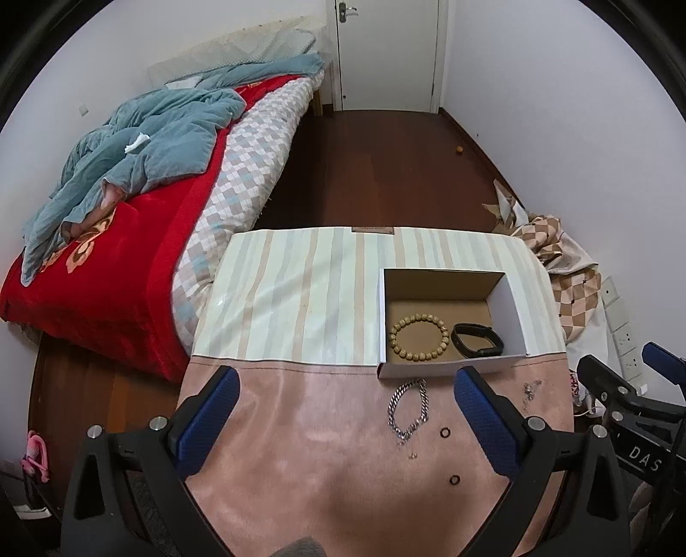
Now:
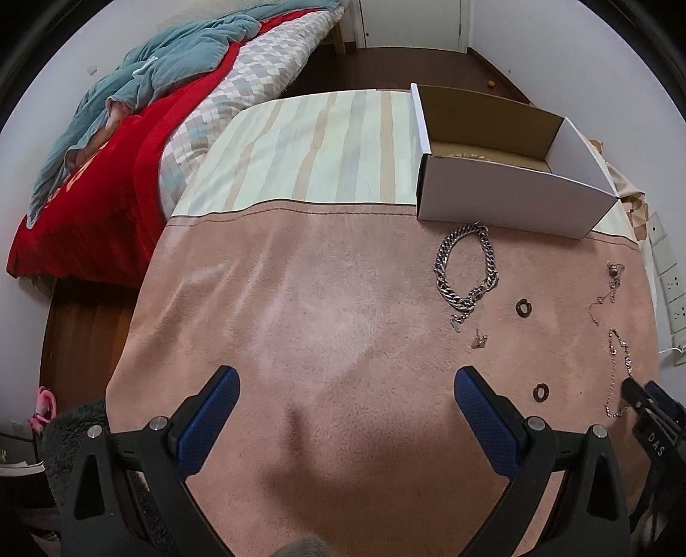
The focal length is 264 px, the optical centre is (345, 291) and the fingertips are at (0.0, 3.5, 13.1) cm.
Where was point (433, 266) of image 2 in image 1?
[387, 412]
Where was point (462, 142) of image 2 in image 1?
[416, 298]
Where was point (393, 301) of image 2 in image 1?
[361, 434]
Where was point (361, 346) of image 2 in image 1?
[343, 461]
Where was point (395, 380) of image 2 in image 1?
[363, 478]
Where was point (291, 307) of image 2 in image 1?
[299, 438]
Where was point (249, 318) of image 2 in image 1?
[272, 445]
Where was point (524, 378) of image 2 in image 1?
[443, 473]
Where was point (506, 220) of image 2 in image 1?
[441, 374]
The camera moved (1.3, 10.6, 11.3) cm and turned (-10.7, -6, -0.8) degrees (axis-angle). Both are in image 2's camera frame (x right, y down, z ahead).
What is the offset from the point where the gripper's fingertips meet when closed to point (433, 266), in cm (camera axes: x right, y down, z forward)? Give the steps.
In image 1: (387, 412)
Lens distortion: too large to triangulate
Estimated depth ~ 18.3 cm
Right of the camera ~ 6.4 cm
Down from the camera ~ -1.8 cm
From the fingertips = (right, down, depth) - fingertips = (6.4, -1.8, 18.3) - (0.0, 3.5, 13.1) = (6.4, -5.3, 5.2) cm
Between the fingers? no
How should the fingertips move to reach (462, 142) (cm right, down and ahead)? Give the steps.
In image 1: (416, 298)
Lens distortion: too large to triangulate
Estimated depth ~ 22.9 cm
Right of the camera ~ 12.5 cm
Down from the camera ~ -15.9 cm
From the fingertips = (right, down, depth) - fingertips = (12.5, -15.9, 22.9) - (0.0, 3.5, 13.1) = (12.5, -19.4, 9.8) cm
Between the fingers? no
